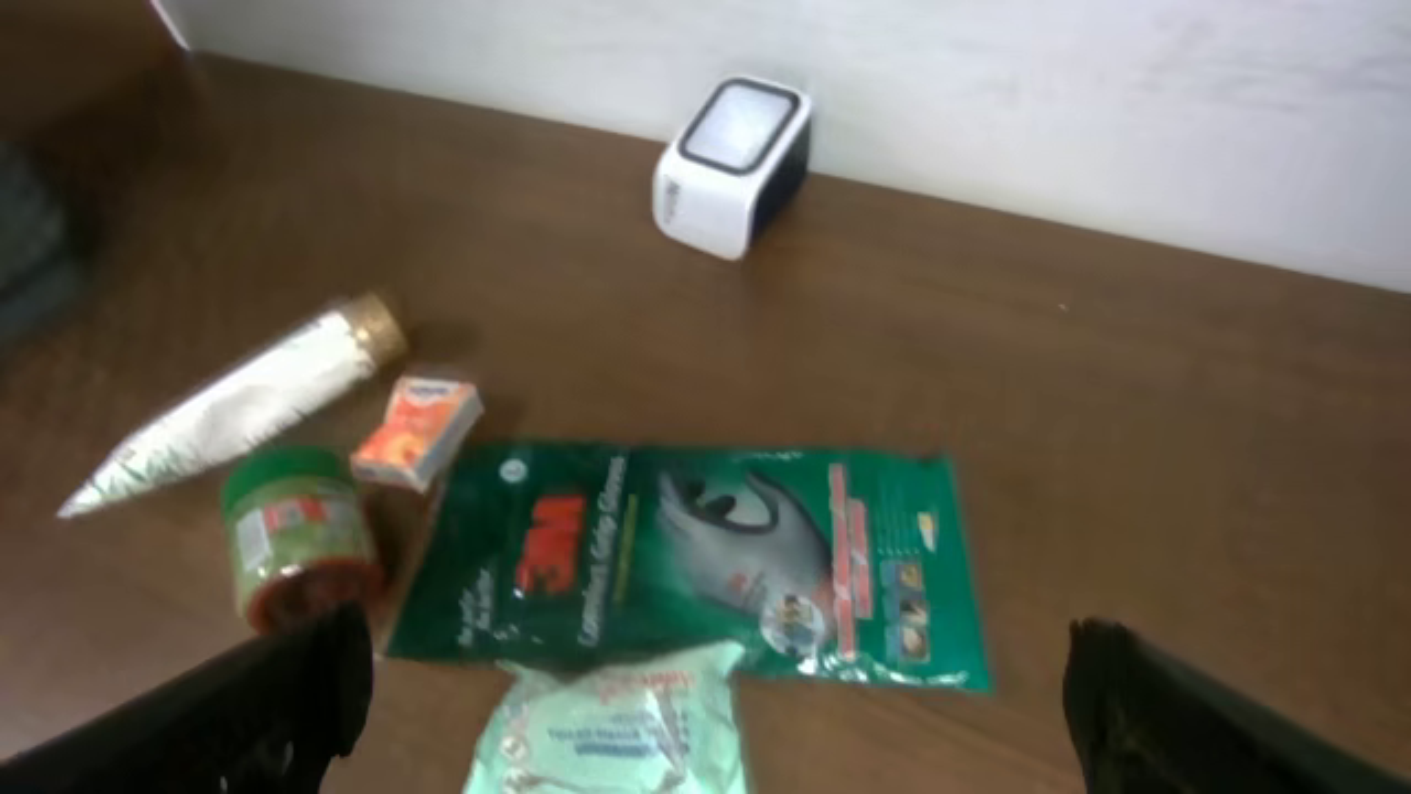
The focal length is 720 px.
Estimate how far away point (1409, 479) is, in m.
0.41
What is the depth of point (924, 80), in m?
0.55
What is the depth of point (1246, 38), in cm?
44.8
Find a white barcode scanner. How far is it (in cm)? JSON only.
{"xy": [733, 166], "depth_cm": 53.2}
